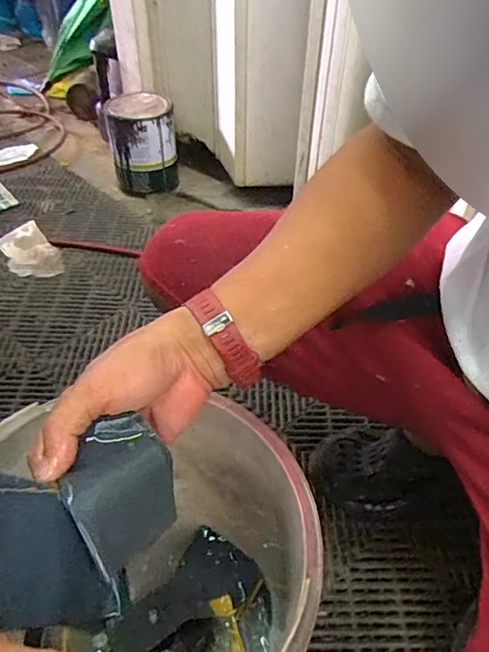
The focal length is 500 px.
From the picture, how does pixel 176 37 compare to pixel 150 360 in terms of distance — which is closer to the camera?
pixel 150 360

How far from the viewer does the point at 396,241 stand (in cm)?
37.4

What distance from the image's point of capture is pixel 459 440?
386mm

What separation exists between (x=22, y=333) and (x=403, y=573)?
741mm

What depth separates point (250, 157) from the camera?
1.16 metres

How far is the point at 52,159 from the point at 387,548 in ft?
4.24

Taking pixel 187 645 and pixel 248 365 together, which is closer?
pixel 248 365

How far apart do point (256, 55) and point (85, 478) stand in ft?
3.08

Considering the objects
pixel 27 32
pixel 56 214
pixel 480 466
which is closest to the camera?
pixel 480 466

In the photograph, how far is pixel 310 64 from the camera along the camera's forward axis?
888 mm

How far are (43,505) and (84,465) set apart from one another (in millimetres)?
33

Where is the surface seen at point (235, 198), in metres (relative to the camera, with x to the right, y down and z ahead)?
(-0.023, -0.338, 1.323)

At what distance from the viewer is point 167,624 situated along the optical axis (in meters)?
0.54

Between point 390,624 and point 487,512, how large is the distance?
1.091 ft

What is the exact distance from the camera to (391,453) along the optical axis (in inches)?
26.21

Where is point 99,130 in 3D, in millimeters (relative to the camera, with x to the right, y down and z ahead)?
(-429, -586, 1514)

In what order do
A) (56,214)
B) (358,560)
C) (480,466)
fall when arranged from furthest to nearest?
(56,214) > (358,560) > (480,466)

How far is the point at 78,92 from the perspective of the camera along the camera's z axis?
1.56 m

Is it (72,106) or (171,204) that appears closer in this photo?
(171,204)

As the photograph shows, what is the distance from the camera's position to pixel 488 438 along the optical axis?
367 mm

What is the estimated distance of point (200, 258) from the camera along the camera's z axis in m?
0.49

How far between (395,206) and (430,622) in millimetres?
525

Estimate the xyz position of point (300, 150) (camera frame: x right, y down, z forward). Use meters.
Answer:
(0.115, -0.353, 0.998)
